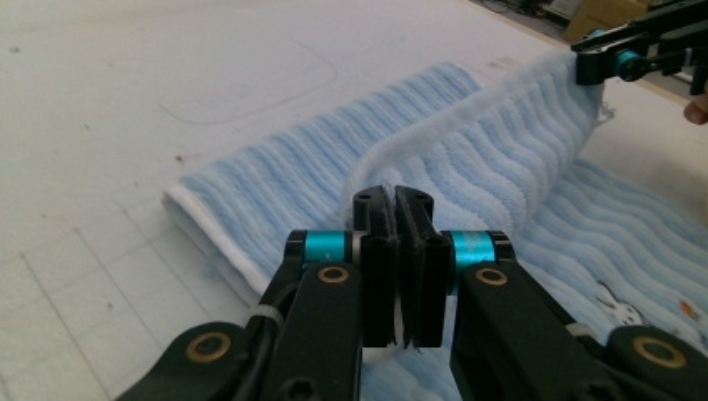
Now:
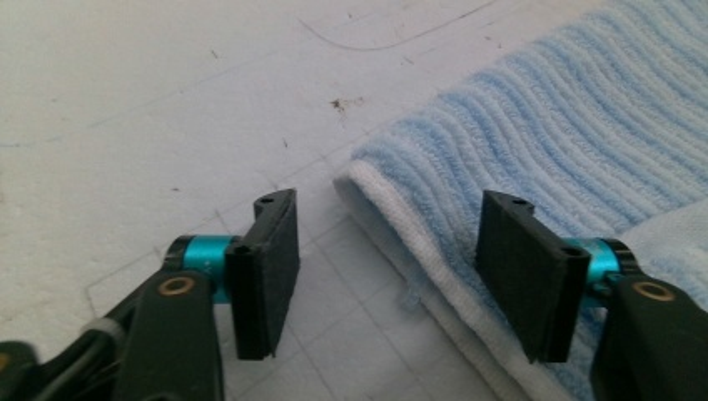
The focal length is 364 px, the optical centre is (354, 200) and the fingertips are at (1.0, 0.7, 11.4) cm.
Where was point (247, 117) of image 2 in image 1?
[109, 168]
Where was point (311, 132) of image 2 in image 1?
[157, 176]
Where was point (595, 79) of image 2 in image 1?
[351, 137]
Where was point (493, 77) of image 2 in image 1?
[279, 137]
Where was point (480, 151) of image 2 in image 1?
[262, 174]
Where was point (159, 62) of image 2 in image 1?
[39, 132]
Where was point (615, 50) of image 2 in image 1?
[366, 121]
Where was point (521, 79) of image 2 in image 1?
[298, 137]
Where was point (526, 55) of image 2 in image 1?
[305, 124]
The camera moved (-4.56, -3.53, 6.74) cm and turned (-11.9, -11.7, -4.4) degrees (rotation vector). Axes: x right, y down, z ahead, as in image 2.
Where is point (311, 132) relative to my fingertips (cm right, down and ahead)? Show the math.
Match in image 1: (157, 176)
Lens distortion: small
Without the rotation = (157, 176) rotated by (11.9, 11.7, 4.4) degrees = (244, 91)
Disparity in x = 244 − 311 = -67 px
Pixels from centre = 244 − 354 = -110 px
Depth = (focal length × move right − pixels from centre × move ahead) ÷ disparity = (364 × (-4.56) − (-110) × 6.74) ÷ (-67) = (-1659.84 − (-741.4)) ÷ (-67) = -918.44 ÷ (-67) = 13.7 cm
Right of the camera = (x − centre x) × depth ÷ focal length = (311 − 354) × 13.7 ÷ 364 = -1.6 cm
Down from the camera = (y − centre y) × depth ÷ focal length = (132 − 200) × 13.7 ÷ 364 = -2.6 cm
Offset = (right, down, depth) − fingertips = (-1.6, -2.6, 13.7) − (1.0, 0.7, 11.4) = (-2.6, -3.3, 2.3) cm
Is that point where the fingertips would close? no
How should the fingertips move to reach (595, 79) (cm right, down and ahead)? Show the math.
Match in image 1: (351, 137)
Lens distortion: small
Without the rotation = (351, 137) rotated by (11.9, 11.7, 4.4) degrees = (437, 55)
Disparity in x = 437 − 595 = -158 px
Pixels from centre = 437 − 354 = 83 px
Depth = (focal length × move right − pixels from centre × move ahead) ÷ disparity = (364 × (-4.56) − 83 × 6.74) ÷ (-158) = (-1659.84 − 559.42) ÷ (-158) = -2219.26 ÷ (-158) = 14.0 cm
Right of the camera ≈ 9.4 cm
Down from the camera ≈ -4.8 cm
Offset = (right, down, depth) − fingertips = (9.4, -4.8, 14.0) − (1.0, 0.7, 11.4) = (8.4, -5.5, 2.6) cm
Is that point where the fingertips would close? no
